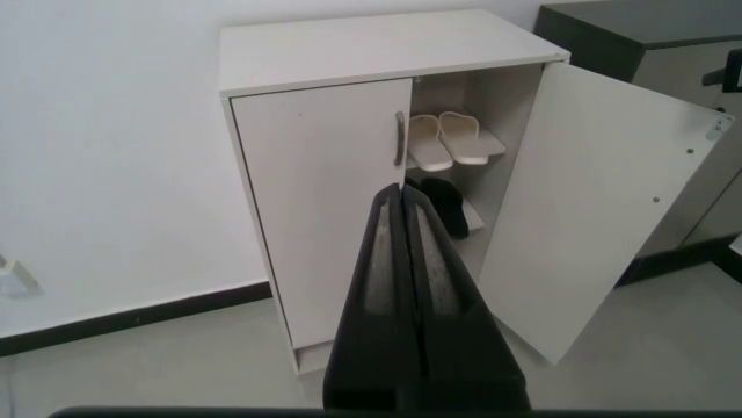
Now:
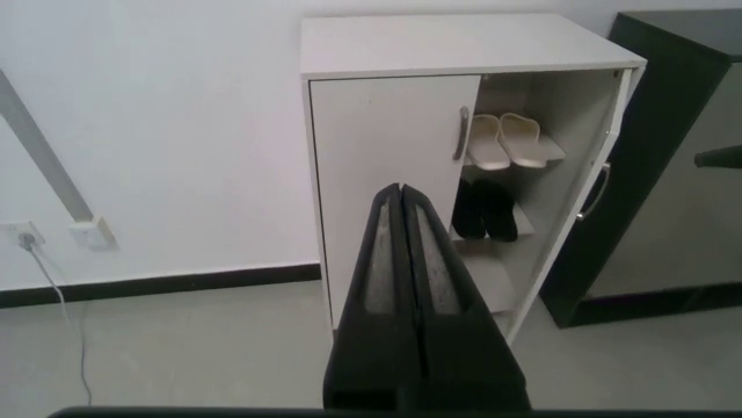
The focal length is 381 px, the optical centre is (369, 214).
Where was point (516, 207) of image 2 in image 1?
[465, 203]
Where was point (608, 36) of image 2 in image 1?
[533, 30]
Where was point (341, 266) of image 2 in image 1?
[291, 282]
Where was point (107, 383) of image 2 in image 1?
out of view
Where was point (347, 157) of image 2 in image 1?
[282, 173]
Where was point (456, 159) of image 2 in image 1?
[397, 164]
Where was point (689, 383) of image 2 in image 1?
[638, 351]
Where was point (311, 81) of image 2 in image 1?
[232, 99]
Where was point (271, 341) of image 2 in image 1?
[230, 370]
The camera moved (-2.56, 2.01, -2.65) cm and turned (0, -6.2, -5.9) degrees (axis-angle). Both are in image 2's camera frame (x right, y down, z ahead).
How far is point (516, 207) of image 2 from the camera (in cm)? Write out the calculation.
In image 1: (465, 203)
Lens distortion: small
Corrected for the turn = (465, 203) rotated by (0, 6.2, 5.9) degrees = (511, 215)
Disparity in y = 215 − 207 = 8 px, too small to triangulate
Depth ≈ 98.0 cm
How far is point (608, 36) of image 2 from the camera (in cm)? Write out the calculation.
In image 1: (533, 30)
Lens distortion: small
Corrected for the turn = (533, 30) rotated by (0, 6.2, 5.9) degrees = (604, 40)
Disparity in x = 604 − 608 = -4 px, too small to triangulate
Depth ≈ 83.5 cm
